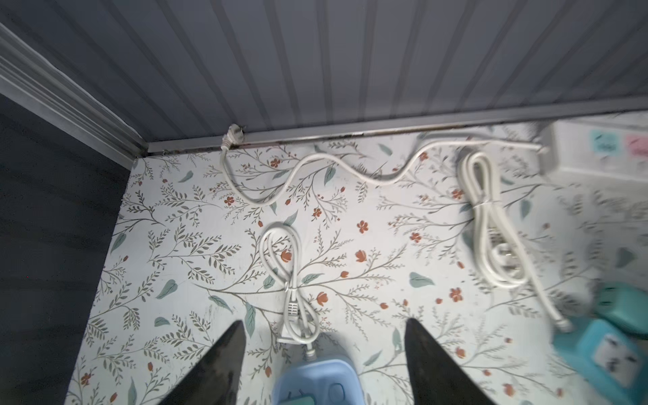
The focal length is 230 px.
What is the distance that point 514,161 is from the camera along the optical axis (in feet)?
1.137

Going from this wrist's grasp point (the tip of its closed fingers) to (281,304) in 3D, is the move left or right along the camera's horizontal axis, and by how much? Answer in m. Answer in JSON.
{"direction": "left", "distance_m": 0.056}

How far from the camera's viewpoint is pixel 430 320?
11.16 inches

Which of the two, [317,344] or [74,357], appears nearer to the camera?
[317,344]

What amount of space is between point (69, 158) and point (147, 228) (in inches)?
6.00

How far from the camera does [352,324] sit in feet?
0.950

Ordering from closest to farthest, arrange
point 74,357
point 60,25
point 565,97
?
1. point 60,25
2. point 74,357
3. point 565,97

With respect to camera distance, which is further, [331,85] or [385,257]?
[331,85]

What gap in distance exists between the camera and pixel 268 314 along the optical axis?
302 mm

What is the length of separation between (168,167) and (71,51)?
6.73 inches

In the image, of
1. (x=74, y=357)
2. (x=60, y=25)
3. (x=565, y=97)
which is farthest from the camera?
(x=565, y=97)

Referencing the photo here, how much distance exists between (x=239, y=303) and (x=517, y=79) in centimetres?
51.7

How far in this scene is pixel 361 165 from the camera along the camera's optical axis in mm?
366

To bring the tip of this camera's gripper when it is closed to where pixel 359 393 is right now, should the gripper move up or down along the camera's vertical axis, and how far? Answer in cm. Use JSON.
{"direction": "down", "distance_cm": 13.9}

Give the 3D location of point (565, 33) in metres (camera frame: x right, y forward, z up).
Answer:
(0.310, 0.292, 0.203)

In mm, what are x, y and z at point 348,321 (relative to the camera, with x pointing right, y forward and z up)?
(30, 291, -143)

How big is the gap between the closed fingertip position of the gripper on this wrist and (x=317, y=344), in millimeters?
225

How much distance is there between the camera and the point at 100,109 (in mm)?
364

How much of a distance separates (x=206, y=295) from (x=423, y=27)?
1.421 ft

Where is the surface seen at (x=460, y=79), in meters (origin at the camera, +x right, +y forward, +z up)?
(0.210, 0.349, 0.176)

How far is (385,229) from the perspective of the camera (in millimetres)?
328

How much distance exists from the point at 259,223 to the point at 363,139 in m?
0.213

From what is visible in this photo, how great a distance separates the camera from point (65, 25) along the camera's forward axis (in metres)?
0.263

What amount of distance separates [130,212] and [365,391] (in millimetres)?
426

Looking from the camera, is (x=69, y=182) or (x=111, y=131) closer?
(x=69, y=182)

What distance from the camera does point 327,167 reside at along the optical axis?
37.0cm

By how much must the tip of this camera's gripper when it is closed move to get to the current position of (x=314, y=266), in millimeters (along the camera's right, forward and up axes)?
(-13, 224, -33)
